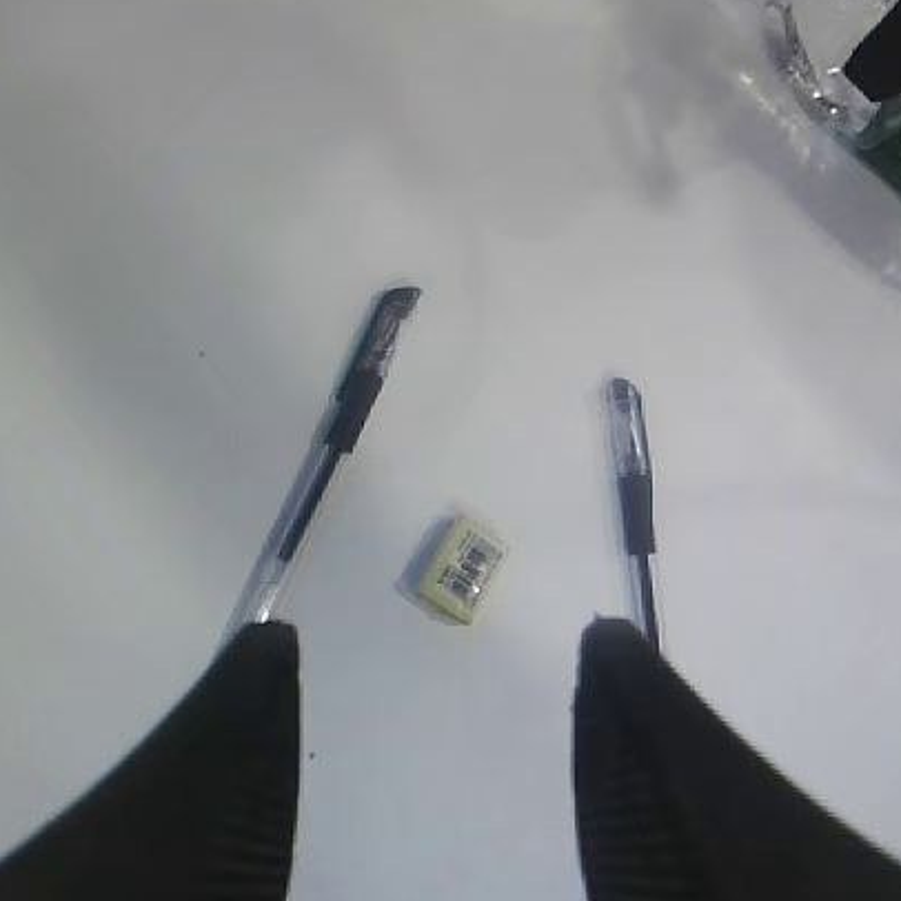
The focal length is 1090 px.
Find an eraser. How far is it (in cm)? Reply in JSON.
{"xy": [464, 569], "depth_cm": 37.1}
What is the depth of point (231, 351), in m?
0.370
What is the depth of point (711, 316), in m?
0.448
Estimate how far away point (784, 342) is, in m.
0.459
